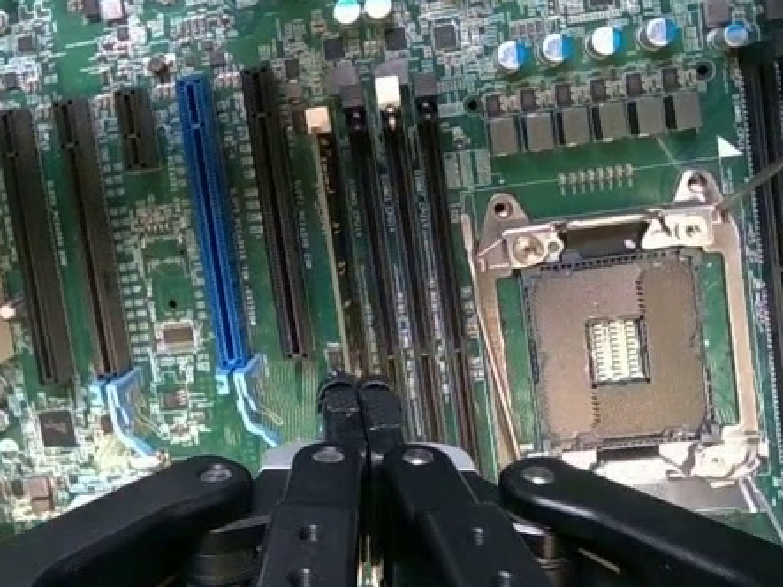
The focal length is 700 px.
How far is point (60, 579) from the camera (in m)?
0.079
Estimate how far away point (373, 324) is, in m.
0.216
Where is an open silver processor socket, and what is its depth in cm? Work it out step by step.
Pixel: (610, 345)
Endpoints: (492, 366), (750, 336)
Apparent span = √((750 - 492)² + (366 - 336)²) = 260 px
Actual span ≈ 7.6 cm
Distance = focal length · actual span / apparent span = 700 · 7.6 / 260 = 20.5 cm
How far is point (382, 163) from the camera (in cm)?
21.5
